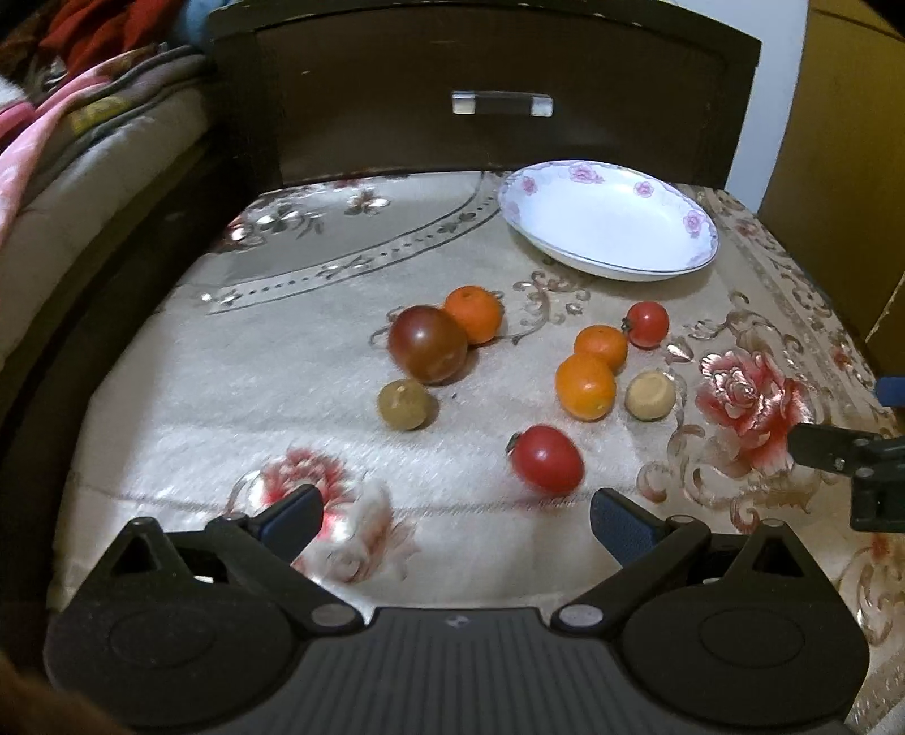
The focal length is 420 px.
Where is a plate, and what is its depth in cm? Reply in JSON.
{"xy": [608, 220], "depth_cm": 32.4}
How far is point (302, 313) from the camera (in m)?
0.264
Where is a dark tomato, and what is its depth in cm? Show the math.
Position in the image: (429, 343)
Opposite edges: (399, 315), (455, 371)
Apparent size = √((455 - 399)² + (371 - 315)²) = 79 px
True size ≈ 4.1 cm
Distance from the camera = focal length · true size / apparent size = 420 · 4.1 / 79 = 21.8 cm
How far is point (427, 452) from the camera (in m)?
0.204
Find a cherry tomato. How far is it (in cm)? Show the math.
Position in the image: (544, 458)
Opposite edges: (520, 433), (575, 488)
Apparent size = √((575 - 520)² + (488 - 433)²) = 78 px
True size ≈ 3.6 cm
Distance from the camera = focal length · true size / apparent size = 420 · 3.6 / 78 = 19.4 cm
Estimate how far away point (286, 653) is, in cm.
4.7
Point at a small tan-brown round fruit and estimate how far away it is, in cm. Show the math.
Position in the image: (403, 401)
Opposite edges: (385, 385), (423, 423)
Apparent size = √((423 - 385)² + (423 - 385)²) = 54 px
True size ≈ 2.6 cm
Distance from the camera = focal length · true size / apparent size = 420 · 2.6 / 54 = 20.2 cm
